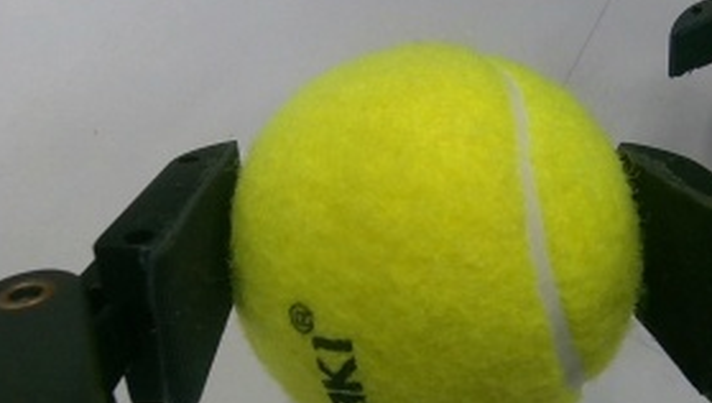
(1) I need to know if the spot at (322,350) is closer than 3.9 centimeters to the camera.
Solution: Nope.
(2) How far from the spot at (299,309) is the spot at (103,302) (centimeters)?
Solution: 2.7 centimeters.
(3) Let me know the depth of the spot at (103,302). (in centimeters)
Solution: 7.9 centimeters.
